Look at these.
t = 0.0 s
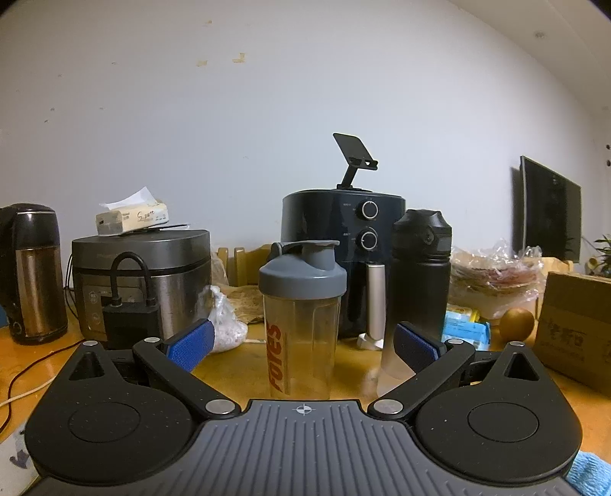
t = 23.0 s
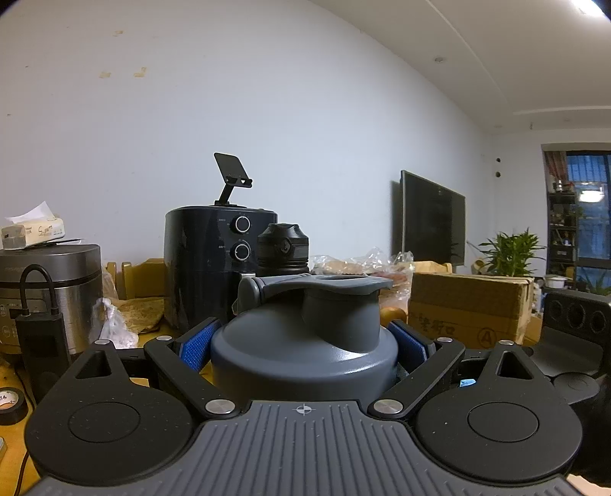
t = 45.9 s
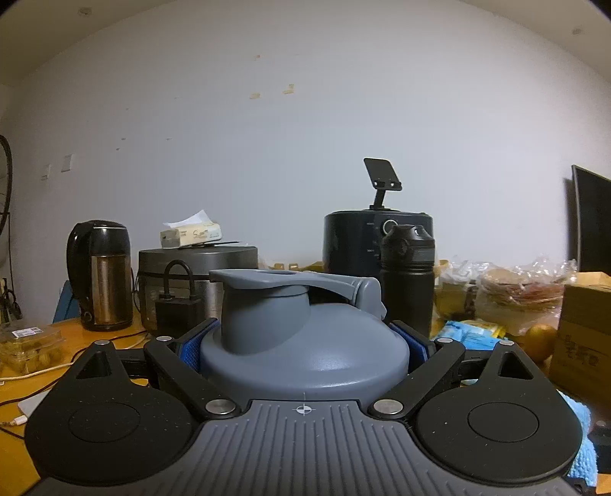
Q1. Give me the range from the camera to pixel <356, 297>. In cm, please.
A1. 11.5 cm

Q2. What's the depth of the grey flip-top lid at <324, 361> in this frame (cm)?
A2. 8.2 cm

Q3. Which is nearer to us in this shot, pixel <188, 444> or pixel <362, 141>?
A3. pixel <188, 444>

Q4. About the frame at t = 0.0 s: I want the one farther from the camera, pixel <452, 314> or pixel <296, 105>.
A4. pixel <296, 105>

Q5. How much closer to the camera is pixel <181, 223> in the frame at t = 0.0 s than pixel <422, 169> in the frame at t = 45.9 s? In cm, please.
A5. 13.5 cm

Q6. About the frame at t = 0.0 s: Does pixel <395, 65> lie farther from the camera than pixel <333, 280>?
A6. yes

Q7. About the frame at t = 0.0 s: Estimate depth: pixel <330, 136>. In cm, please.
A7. 93.0 cm

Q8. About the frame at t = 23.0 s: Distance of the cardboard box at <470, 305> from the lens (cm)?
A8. 44.0 cm

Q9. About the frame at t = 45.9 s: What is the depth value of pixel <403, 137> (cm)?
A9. 98.4 cm

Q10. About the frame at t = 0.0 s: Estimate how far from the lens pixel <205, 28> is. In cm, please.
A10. 76.9 cm

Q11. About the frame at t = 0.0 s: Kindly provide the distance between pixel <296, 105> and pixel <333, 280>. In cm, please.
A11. 82.9 cm

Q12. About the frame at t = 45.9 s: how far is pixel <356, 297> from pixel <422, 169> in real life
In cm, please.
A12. 103.7 cm

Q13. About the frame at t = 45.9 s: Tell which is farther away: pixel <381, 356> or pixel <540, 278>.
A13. pixel <540, 278>

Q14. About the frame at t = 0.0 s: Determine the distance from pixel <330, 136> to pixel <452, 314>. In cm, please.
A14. 71.0 cm

